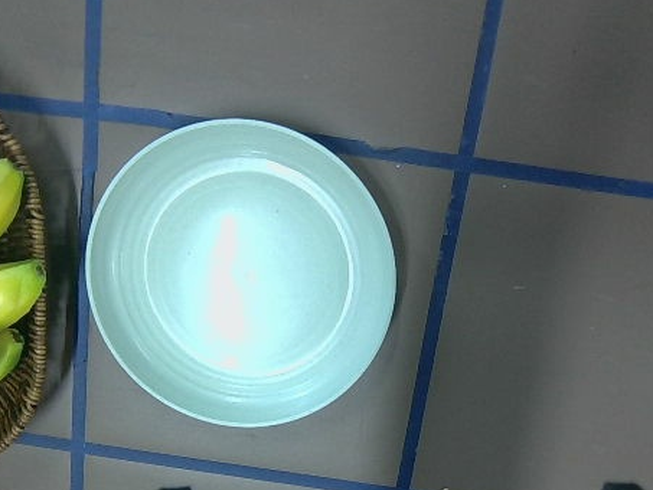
How far into the scene is the plate, counting from the camera? Tell me briefly.
Around 444 mm.
How about the plate, does it exceed 300 mm across?
no
